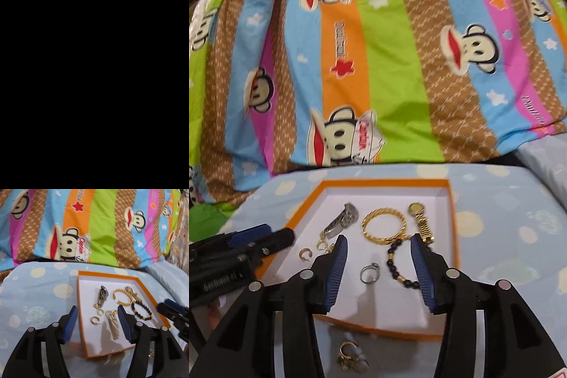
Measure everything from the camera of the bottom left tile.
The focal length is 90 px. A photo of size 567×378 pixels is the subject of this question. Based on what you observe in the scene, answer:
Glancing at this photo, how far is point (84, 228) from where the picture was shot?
364 mm

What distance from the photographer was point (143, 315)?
7.73 inches

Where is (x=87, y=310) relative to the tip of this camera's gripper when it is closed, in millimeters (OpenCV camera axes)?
(-19, 22, 49)

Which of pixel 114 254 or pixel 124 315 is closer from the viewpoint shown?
pixel 124 315

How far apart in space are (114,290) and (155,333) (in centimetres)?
18.8

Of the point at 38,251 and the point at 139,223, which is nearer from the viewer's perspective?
the point at 38,251

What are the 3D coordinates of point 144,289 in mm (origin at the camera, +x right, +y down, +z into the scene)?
(159, 19, 253)

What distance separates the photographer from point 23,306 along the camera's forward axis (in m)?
0.14

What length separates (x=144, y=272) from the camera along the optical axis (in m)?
0.47

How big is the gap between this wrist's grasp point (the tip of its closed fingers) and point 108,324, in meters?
0.06

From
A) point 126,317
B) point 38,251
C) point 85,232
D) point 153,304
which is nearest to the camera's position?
point 126,317

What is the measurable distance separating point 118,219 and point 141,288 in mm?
411

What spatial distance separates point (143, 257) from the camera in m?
0.45

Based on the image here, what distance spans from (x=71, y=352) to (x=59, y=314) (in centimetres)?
7.8

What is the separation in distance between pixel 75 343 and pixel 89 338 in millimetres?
26

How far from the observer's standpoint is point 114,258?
17.61 inches

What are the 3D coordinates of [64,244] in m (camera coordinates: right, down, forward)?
(-0.126, -0.159, 0.332)

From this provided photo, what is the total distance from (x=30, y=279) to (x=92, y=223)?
1.215 ft

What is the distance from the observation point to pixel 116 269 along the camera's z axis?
364 millimetres

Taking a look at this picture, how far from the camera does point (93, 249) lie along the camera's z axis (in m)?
0.41

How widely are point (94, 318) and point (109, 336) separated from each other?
47 millimetres

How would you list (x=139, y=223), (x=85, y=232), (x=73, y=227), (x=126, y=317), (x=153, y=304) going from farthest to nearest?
(x=139, y=223) > (x=85, y=232) > (x=73, y=227) > (x=153, y=304) > (x=126, y=317)

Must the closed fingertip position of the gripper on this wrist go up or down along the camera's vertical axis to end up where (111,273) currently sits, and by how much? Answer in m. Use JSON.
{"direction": "up", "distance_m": 0.073}

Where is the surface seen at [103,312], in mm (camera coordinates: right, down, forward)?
(20, 61, 185)

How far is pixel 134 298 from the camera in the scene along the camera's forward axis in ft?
0.80

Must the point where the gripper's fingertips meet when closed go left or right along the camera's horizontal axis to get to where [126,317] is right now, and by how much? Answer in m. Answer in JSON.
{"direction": "right", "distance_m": 0.030}

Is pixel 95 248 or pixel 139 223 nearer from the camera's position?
pixel 95 248
